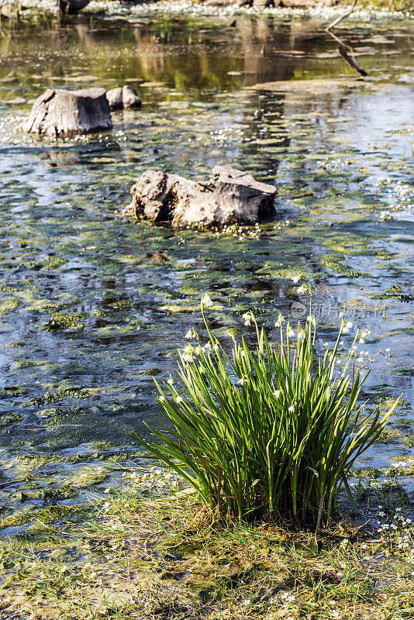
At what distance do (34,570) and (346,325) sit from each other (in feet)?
6.20

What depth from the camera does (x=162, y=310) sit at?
1357 centimetres

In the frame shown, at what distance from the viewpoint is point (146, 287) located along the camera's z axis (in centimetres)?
1472

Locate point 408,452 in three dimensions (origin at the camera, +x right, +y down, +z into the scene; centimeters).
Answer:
(127, 89, 876)

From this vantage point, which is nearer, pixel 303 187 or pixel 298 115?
pixel 303 187

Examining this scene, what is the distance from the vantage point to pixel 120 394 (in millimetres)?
10594

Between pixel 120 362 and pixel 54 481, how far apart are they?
3280mm

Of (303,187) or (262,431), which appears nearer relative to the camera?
(262,431)

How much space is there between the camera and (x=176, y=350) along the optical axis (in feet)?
38.9

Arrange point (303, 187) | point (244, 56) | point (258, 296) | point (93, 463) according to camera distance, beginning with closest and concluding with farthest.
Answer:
point (93, 463)
point (258, 296)
point (303, 187)
point (244, 56)

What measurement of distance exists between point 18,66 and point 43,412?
37.2 m

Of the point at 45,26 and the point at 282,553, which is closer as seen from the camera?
the point at 282,553

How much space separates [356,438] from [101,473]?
6.93ft

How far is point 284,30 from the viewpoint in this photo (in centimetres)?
5834

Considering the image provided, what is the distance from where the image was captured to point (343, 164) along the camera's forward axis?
2297cm

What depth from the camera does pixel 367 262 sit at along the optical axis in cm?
1560

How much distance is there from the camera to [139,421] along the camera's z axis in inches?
382

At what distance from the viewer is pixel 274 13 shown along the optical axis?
69.9m

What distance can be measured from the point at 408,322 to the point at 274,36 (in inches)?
1729

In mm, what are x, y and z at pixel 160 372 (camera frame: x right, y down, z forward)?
(-369, 499, 11187)

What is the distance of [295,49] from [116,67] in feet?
24.9

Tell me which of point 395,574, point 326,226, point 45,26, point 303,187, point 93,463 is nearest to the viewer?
point 395,574

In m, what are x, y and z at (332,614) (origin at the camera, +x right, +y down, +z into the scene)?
(0.52, 1.25, 5.75)
